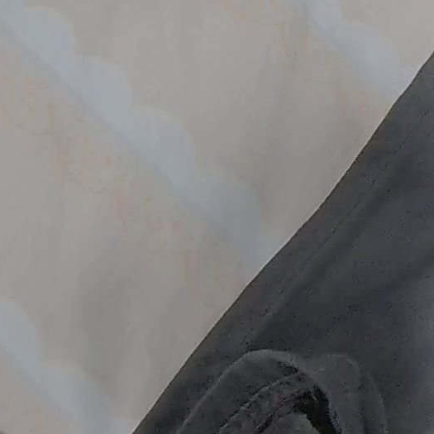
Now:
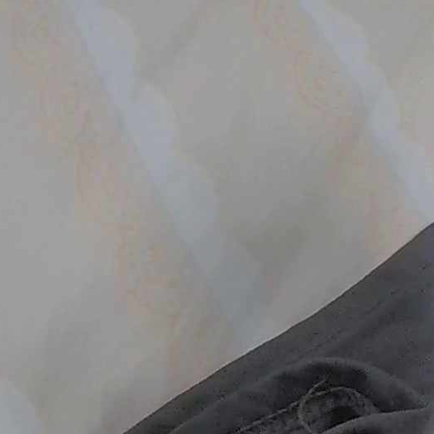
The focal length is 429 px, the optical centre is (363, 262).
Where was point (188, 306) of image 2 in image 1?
[196, 240]
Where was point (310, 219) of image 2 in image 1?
[283, 125]
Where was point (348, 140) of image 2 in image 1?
[296, 41]
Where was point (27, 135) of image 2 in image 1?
[3, 143]
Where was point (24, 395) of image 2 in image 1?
[80, 369]
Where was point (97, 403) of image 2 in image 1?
[145, 353]
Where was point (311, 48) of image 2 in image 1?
out of view
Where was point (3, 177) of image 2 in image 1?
out of view
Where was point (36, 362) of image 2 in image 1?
[80, 336]
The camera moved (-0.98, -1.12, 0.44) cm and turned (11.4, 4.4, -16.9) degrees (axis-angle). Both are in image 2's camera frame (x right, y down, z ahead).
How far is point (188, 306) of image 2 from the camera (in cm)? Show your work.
Match in image 1: (196, 240)
Lens distortion: too large to triangulate
Estimated depth ≈ 12.1 cm
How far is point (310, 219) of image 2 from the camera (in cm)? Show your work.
Match in image 1: (283, 125)
Lens distortion: too large to triangulate
Estimated depth ≈ 13.9 cm
